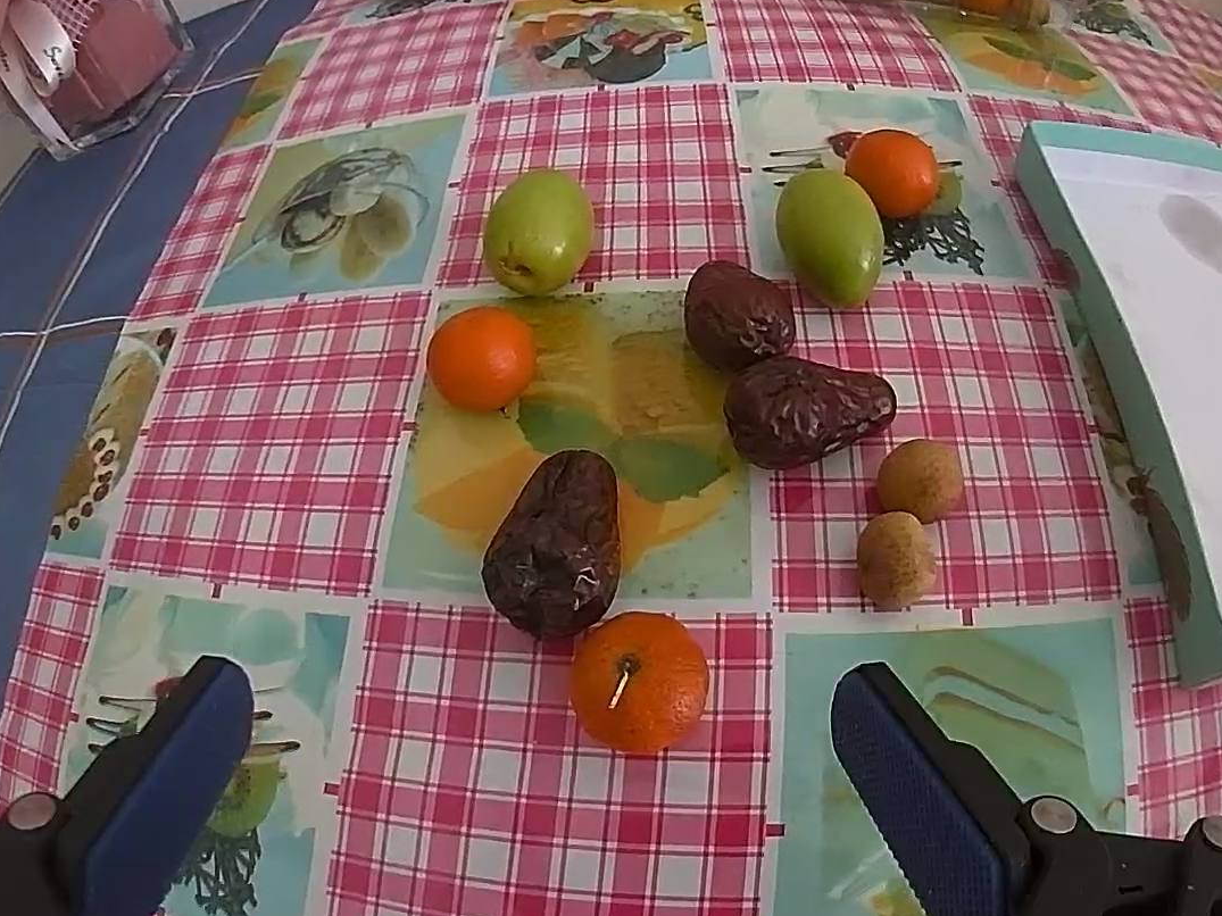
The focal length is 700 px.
Suppose a robot labels objects in order along a horizontal pass, and the small orange at (482, 352) gets a later label than the green fruit at (830, 230). Did it start at the left or right? Answer: right
If someone looked at this image through the back of the sheet, on which side of the dark brown fruit at (553, 558) would they see the green fruit at (830, 230), left or right? Answer: left
